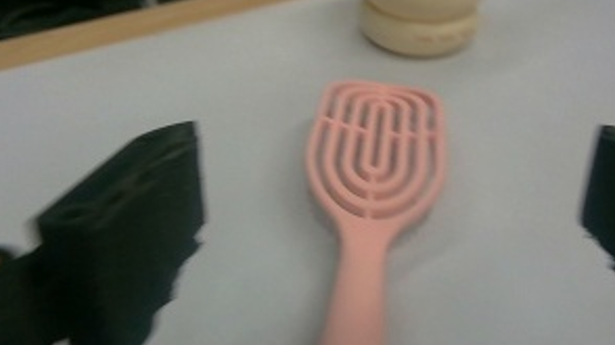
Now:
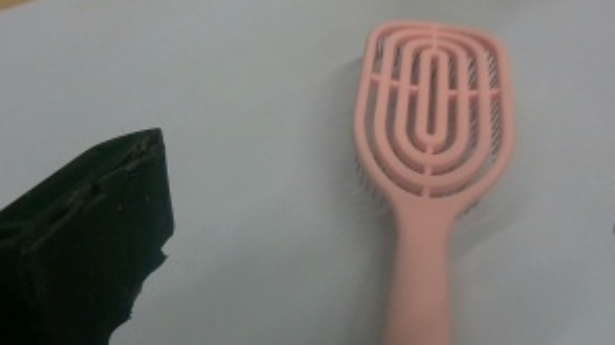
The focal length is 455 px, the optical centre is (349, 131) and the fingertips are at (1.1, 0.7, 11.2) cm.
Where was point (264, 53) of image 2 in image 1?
[235, 109]
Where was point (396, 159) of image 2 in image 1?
[343, 187]
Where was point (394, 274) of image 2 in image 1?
[335, 283]
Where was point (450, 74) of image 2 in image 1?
[395, 120]
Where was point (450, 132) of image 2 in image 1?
[393, 166]
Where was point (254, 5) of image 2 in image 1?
[229, 71]
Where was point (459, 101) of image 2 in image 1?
[401, 141]
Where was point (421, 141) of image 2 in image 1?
[366, 172]
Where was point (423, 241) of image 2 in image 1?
[363, 255]
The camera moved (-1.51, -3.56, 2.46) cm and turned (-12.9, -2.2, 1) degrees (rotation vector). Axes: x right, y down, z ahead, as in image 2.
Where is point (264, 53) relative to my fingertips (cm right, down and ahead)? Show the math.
In image 1: (235, 109)
Lens distortion: small
With the camera's turn undone = (235, 109) rotated by (12.9, 2.2, -1) degrees = (248, 6)
Parallax in y = 6 − 53 = -47 px
Pixels from centre = 6 − 131 = -125 px
Depth = (focal length × move down − pixels from centre × move ahead) / parallax = (455 × (-3.56) − (-125) × 2.46) / (-47) = (-1619.8 − (-307.5)) / (-47) = -1312.3 / (-47) = 27.9 cm
Right of the camera = (x − centre x) × depth / focal length = (264 − 349) × 27.9 / 455 = -5.2 cm
Down from the camera = (y − centre y) × depth / focal length = (53 − 131) × 27.9 / 455 = -4.8 cm
Offset = (right, down, depth) − fingertips = (-5.2, -4.8, 27.9) − (1.1, 0.7, 11.2) = (-6.3, -5.5, 16.7) cm
Would the fingertips close on that exact spot? no
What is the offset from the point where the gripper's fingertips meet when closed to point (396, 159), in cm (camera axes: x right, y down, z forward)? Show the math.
In image 1: (343, 187)
Lens distortion: small
With the camera's turn undone = (343, 187) rotated by (12.9, 2.2, -1) degrees = (361, 84)
Parallax in y = 84 − 159 = -75 px
Pixels from centre = 84 − 131 = -47 px
Depth = (focal length × move down − pixels from centre × move ahead) / parallax = (455 × (-3.56) − (-47) × 2.46) / (-75) = (-1619.8 − (-115.62)) / (-75) = -1504.18 / (-75) = 20.1 cm
Right of the camera = (x − centre x) × depth / focal length = (396 − 349) × 20.1 / 455 = 2.1 cm
Down from the camera = (y − centre y) × depth / focal length = (159 − 131) × 20.1 / 455 = 1.2 cm
Offset = (right, down, depth) − fingertips = (2.1, 1.2, 20.1) − (1.1, 0.7, 11.2) = (1.0, 0.5, 8.9) cm
Would the fingertips close on that exact spot? no
